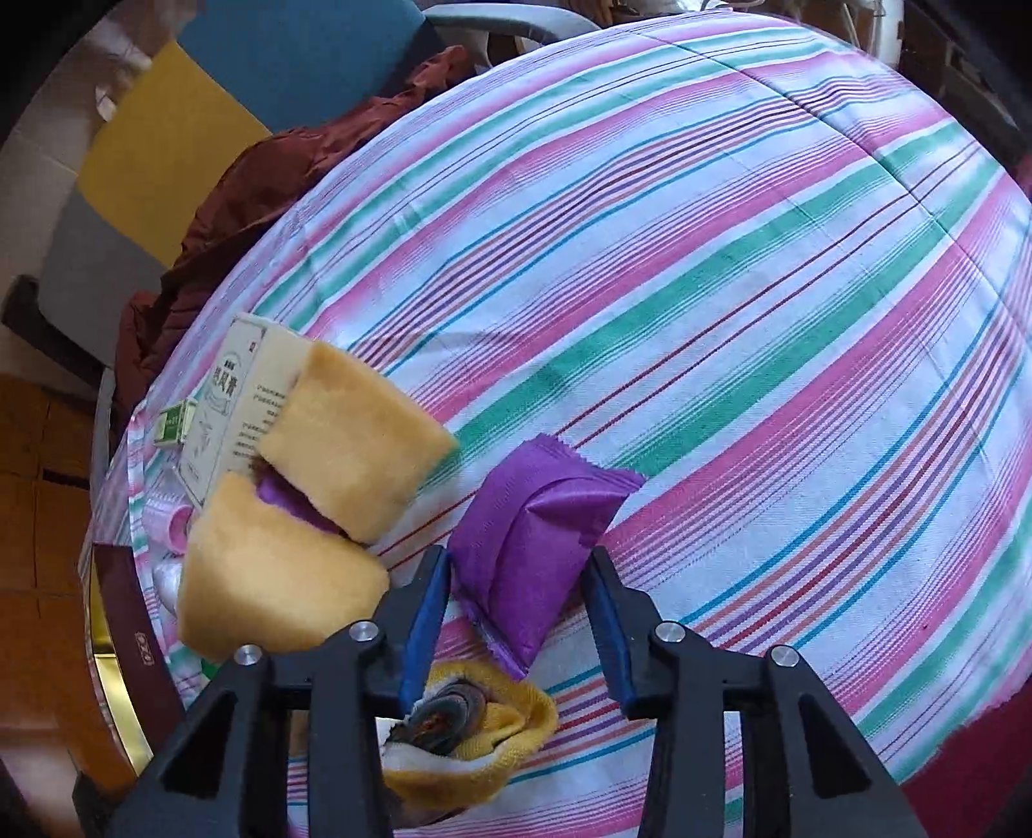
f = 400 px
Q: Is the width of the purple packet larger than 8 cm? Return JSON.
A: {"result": false}
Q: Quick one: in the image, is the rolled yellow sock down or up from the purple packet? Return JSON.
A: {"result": "down"}
